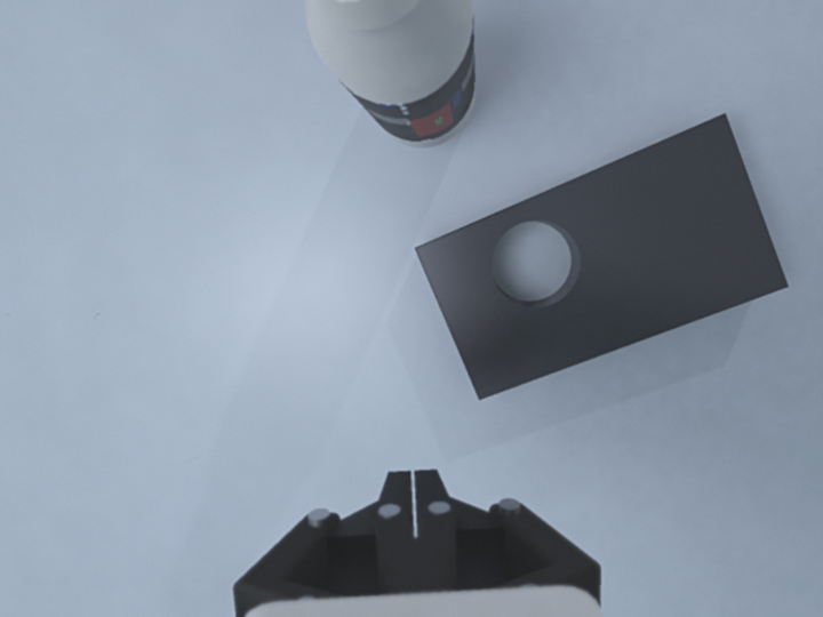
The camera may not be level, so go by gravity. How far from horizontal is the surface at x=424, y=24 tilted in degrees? 71°.
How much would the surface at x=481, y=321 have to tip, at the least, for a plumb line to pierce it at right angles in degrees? 0°.
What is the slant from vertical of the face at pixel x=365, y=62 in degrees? 19°.
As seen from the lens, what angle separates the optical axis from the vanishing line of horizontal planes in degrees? 79°.
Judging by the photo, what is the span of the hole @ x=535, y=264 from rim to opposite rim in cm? 3.3cm.
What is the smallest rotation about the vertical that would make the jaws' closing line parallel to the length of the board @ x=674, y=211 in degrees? 21°.
